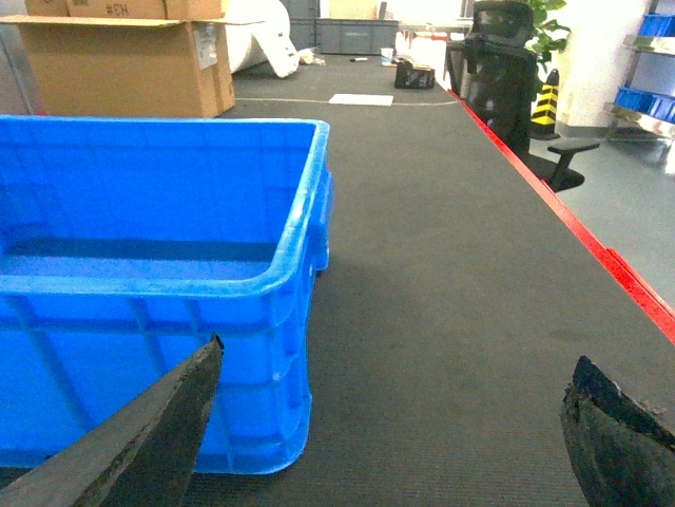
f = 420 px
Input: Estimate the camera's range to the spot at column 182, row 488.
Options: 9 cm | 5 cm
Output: 9 cm
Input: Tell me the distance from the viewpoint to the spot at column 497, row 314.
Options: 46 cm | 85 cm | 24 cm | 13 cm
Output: 46 cm
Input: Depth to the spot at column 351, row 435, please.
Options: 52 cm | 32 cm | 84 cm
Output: 32 cm
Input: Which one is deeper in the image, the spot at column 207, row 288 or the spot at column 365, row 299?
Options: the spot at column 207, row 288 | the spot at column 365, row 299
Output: the spot at column 365, row 299
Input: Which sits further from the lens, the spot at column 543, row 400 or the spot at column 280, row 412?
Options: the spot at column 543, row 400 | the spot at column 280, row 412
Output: the spot at column 543, row 400
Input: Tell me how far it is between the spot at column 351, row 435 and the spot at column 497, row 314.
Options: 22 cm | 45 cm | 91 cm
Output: 22 cm
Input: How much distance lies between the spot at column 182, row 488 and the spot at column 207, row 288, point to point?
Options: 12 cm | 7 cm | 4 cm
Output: 12 cm
